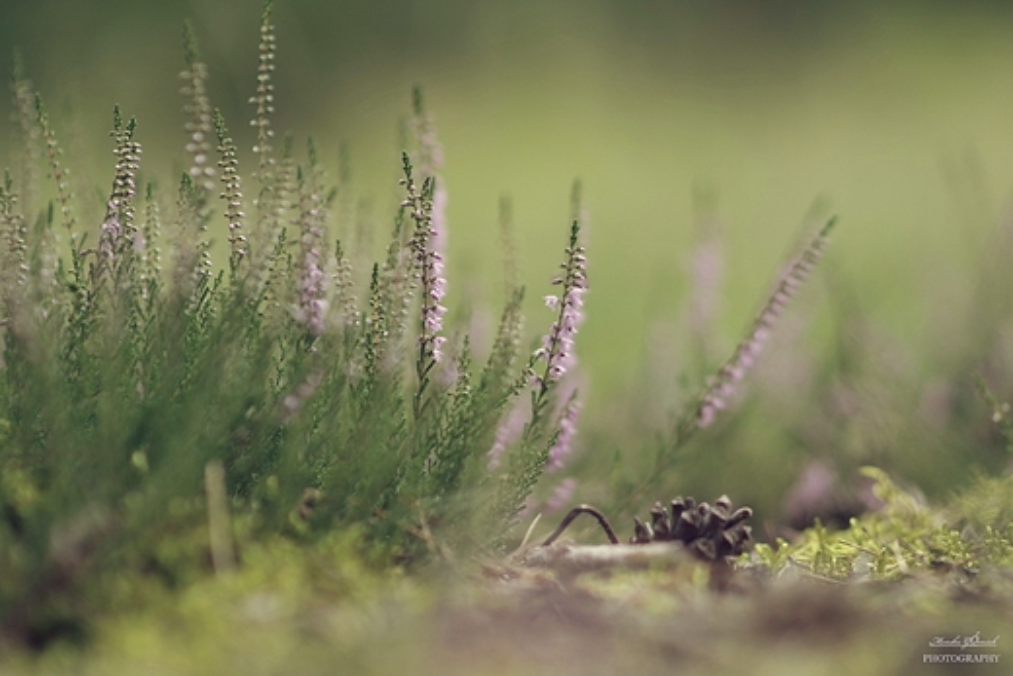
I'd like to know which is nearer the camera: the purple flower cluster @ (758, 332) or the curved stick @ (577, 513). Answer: the curved stick
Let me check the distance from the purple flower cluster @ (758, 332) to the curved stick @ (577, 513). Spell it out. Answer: fourteen centimetres
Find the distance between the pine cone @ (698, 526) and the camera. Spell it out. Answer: sixty-four centimetres
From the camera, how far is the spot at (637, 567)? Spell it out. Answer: sixty-two centimetres
